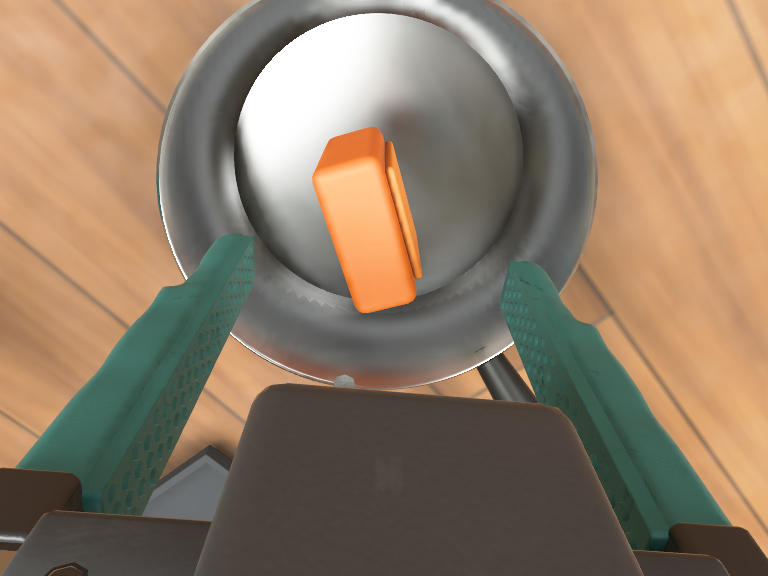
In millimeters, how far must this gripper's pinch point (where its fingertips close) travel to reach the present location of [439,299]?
133

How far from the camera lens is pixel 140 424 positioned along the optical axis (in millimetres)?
87

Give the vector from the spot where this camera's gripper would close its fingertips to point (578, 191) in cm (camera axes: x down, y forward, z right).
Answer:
(-3.5, 5.1, 8.3)

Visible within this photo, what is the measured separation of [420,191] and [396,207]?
0.382 feet

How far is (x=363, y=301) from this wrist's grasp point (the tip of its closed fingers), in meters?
0.012

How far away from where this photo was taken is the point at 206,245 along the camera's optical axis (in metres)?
0.244

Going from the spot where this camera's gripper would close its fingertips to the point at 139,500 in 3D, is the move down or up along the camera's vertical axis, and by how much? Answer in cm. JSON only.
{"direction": "down", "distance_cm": 4.2}

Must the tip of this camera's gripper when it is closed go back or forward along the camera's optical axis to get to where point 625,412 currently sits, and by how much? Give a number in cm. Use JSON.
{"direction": "back", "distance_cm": 6.6}

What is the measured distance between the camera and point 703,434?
363 mm

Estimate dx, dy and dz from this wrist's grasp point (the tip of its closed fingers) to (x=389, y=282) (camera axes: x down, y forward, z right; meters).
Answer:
(0.004, 0.002, 0.003)

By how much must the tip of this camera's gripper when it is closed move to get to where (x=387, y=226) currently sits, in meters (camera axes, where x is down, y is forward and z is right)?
(-0.014, -0.007, 0.002)

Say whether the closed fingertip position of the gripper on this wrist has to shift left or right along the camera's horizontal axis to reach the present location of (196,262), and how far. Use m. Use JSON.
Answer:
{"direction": "left", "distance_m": 0.084}

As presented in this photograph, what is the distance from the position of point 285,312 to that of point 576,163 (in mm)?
158

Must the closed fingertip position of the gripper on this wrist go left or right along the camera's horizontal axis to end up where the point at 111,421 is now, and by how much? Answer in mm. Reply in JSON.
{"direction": "left", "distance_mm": 44}

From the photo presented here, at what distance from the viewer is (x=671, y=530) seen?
0.257 feet

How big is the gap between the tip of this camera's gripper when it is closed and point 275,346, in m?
0.106

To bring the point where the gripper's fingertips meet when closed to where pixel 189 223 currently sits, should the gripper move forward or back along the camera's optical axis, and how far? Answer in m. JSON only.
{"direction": "forward", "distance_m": 0.064}

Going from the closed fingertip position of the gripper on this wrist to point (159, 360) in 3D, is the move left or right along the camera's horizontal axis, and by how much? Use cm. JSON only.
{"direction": "left", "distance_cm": 4.3}

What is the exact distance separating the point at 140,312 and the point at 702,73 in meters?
0.334

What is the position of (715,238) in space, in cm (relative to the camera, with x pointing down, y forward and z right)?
(-2.8, 29.5, 18.8)
